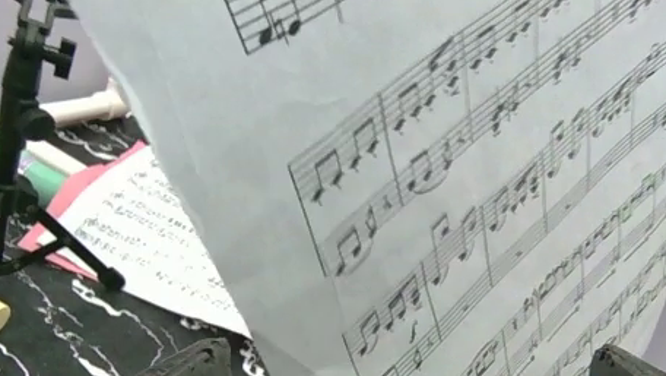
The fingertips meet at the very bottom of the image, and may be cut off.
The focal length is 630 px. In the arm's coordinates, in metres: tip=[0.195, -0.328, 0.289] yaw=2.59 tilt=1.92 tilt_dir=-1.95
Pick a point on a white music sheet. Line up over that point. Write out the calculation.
White music sheet: at (418, 89)
Going straight down, the gripper lands at: (407, 357)
Gap right in the picture ≈ -0.025 m
Gap up in the picture ≈ -0.002 m
Picture right, in the arm's axes = (cos(yaw), sin(yaw)) = (cos(2.59), sin(2.59)) = (-0.852, 0.524)
Picture up, in the arm's axes = (-sin(yaw), cos(yaw)) = (-0.524, -0.852)
Move = gap right · picture right + gap up · picture up = -0.025 · (-0.852, 0.524) + (-0.002) · (-0.524, -0.852) = (0.022, -0.011) m
Target = tip + move = (0.195, -0.328) + (0.022, -0.011) = (0.217, -0.339) m
Length of the move = √(0.022² + (-0.011)²) = 0.025 m
Already lined up (within 0.02 m)? 0.025 ≥ 0.02, so no
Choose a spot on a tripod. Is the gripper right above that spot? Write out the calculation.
Tripod: at (2, 189)
Going straight down, the gripper lands at: (407, 357)
Gap right in the picture ≈ -0.230 m
Gap up in the picture ≈ 0.286 m
Picture right, in the arm's axes = (cos(yaw), sin(yaw)) = (cos(2.59), sin(2.59)) = (-0.852, 0.524)
Picture up, in the arm's axes = (-sin(yaw), cos(yaw)) = (-0.524, -0.852)
Move = gap right · picture right + gap up · picture up = -0.230 · (-0.852, 0.524) + 0.286 · (-0.524, -0.852) = (0.046, -0.364) m
Target = tip + move = (0.195, -0.328) + (0.046, -0.364) = (0.241, -0.692) m
Length of the move = √(0.046² + (-0.364)²) = 0.367 m
Lined up (within 0.02 m)? 0.367 ≥ 0.02, so no
